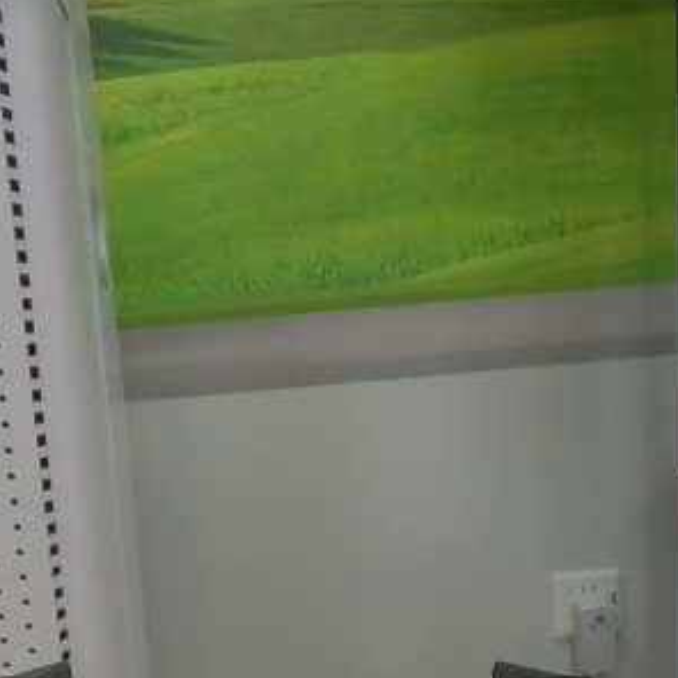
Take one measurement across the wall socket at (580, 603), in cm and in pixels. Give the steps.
Real span ≈ 8.0 cm
Opposite edges: (553, 603), (619, 603)
Apparent span = 619 - 553 = 66 px
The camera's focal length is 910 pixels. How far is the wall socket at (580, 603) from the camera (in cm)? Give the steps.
Distance from the camera = focal length · real span / apparent span = 910 · 8.0 / 66 = 110.3 cm
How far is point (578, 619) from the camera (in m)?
1.101
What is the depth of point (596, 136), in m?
1.038
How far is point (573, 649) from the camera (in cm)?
111.6
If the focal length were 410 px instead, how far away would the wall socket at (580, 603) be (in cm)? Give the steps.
Distance from the camera = focal length · real span / apparent span = 410 · 8.0 / 66 = 49.7 cm
